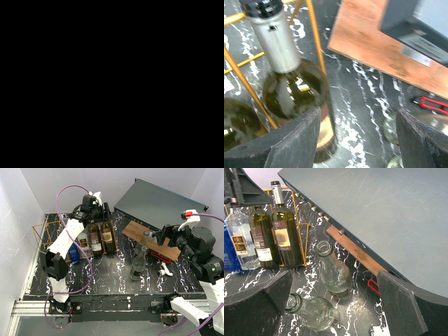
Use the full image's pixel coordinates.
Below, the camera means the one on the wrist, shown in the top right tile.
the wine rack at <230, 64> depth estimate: 18 cm.
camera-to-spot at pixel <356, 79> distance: 43 cm.
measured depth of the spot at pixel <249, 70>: 36 cm.
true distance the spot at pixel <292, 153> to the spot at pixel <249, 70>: 30 cm.
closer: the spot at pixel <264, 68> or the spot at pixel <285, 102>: The spot at pixel <285, 102>.
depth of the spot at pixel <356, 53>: 42 cm.
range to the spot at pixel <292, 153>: 9 cm.
